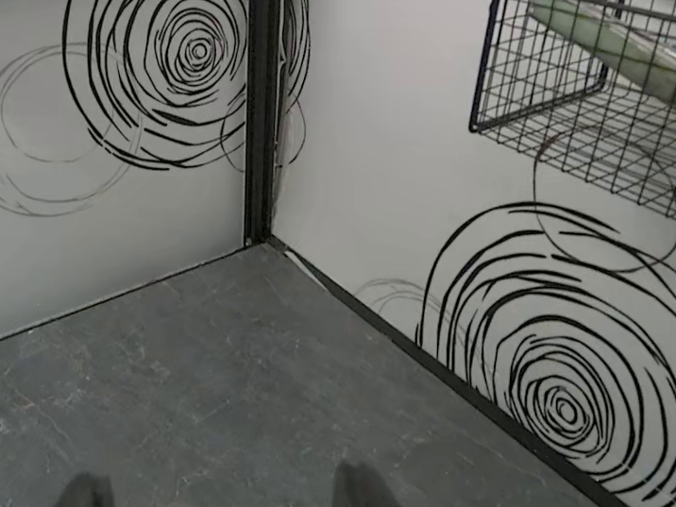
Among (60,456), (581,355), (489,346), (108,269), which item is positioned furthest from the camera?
(108,269)

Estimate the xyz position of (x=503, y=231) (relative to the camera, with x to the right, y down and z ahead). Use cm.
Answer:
(15.2, -2.5, 65.4)

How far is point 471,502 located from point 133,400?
303 millimetres

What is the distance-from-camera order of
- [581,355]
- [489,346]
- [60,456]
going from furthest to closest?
[489,346] → [581,355] → [60,456]

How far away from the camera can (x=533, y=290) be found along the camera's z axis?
64.8 cm

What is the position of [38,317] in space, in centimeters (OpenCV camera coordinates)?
(-36.7, 7.4, 74.1)

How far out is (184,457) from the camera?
56.6 centimetres

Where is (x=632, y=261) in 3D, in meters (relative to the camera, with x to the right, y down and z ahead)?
(0.230, -0.001, 0.576)

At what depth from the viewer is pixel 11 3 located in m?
0.567

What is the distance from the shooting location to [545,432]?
26.70 inches

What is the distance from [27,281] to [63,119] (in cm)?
18.9

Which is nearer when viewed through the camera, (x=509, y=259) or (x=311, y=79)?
(x=509, y=259)

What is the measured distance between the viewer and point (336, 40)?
74.2cm

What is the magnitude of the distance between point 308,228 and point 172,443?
363 millimetres

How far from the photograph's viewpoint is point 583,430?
650 mm

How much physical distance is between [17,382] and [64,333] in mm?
76

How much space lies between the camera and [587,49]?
33.4 centimetres

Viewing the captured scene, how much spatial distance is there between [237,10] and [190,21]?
2.73 inches

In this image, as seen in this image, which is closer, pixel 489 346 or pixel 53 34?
pixel 53 34

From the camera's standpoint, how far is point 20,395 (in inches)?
23.15

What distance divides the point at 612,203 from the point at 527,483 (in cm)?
22.8

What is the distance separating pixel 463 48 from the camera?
62.1 cm
